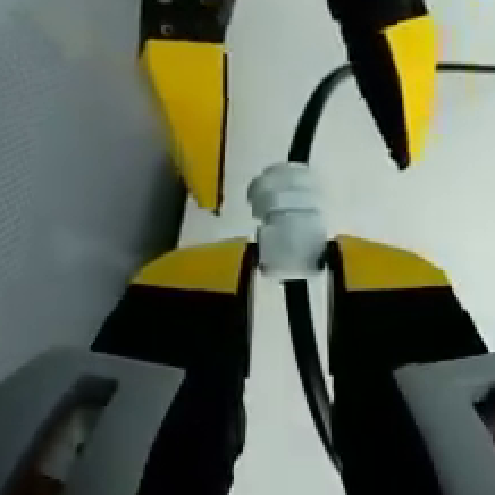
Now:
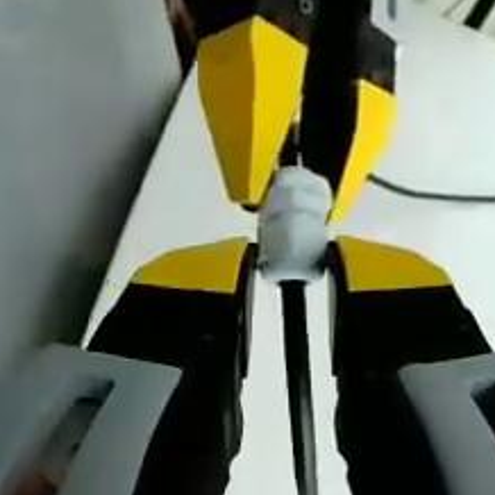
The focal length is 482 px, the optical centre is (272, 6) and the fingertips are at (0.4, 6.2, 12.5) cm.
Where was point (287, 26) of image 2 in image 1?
[189, 34]
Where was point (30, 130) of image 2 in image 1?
[78, 108]
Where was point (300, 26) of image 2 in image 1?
[205, 25]
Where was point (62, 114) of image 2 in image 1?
[106, 84]
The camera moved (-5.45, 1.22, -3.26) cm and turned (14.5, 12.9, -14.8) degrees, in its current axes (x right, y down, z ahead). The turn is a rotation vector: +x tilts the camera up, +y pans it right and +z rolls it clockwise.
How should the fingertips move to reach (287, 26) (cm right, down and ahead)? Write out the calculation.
Match in image 1: (189, 34)
Lens distortion: small
With the camera's turn undone = (189, 34) rotated by (-14.5, -12.9, 14.8) degrees = (43, 126)
Disparity in x = 43 - 287 = -244 px
Pixels from centre = 43 - 272 = -229 px
Depth = (focal length × move right - pixels from centre × move ahead) / disparity = (482 × (-5.45) - (-229) × (-3.26)) / (-244) = (-2626.9 - 746.54) / (-244) = -3373.44 / (-244) = 13.8 cm
Right of the camera = (x - centre x) × depth / focal length = (287 - 272) × 13.8 / 482 = 0.4 cm
Down from the camera = (y - centre y) × depth / focal length = (26 - 6) × 13.8 / 482 = 0.6 cm
From the fingertips = (right, down, depth) - fingertips = (0.4, 0.6, 13.8) - (0.4, 6.2, 12.5) = (0.0, -5.6, 1.3) cm
Between the fingers? no
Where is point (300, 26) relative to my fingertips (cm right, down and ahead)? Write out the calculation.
Match in image 1: (205, 25)
Lens distortion: small
With the camera's turn undone = (205, 25) rotated by (-14.5, -12.9, 14.8) degrees = (65, 120)
Disparity in x = 65 - 300 = -235 px
Pixels from centre = 65 - 272 = -207 px
Depth = (focal length × move right - pixels from centre × move ahead) / disparity = (482 × (-5.45) - (-207) × (-3.26)) / (-235) = (-2626.9 - 674.82) / (-235) = -3301.72 / (-235) = 14.0 cm
Right of the camera = (x - centre x) × depth / focal length = (300 - 272) × 14.0 / 482 = 0.8 cm
Down from the camera = (y - centre y) × depth / focal length = (26 - 6) × 14.0 / 482 = 0.6 cm
From the fingertips = (right, down, depth) - fingertips = (0.8, 0.6, 14.0) - (0.4, 6.2, 12.5) = (0.4, -5.6, 1.5) cm
Between the fingers? no
